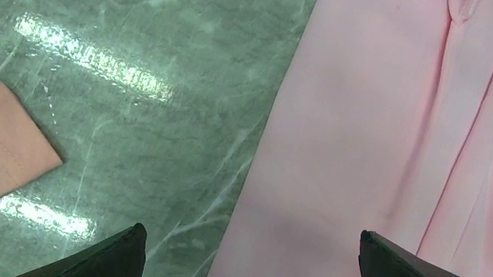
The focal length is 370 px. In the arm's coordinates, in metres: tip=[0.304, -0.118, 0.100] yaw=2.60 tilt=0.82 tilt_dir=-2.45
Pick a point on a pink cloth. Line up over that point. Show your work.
Pink cloth: at (418, 123)
Going straight down, the gripper lands at: (210, 204)
Offset right in the picture ≈ 0.149 m
Offset up in the picture ≈ 0.055 m
Picture right, in the arm's axes = (cos(yaw), sin(yaw)) = (cos(2.60), sin(2.60)) = (-0.857, 0.516)
Picture up, in the arm's axes = (-sin(yaw), cos(yaw)) = (-0.516, -0.857)
Move = offset right * picture right + offset up * picture up = 0.149 * (-0.857, 0.516) + 0.055 * (-0.516, -0.857) = (-0.156, 0.030) m
Goal = tip + move = (0.304, -0.118) + (-0.156, 0.030) = (0.148, -0.088) m
Distance to move = sqrt((-0.156)^2 + 0.030^2) = 0.159 m
Already lined up (within 0.02 m)? 0.159 >= 0.02, so no
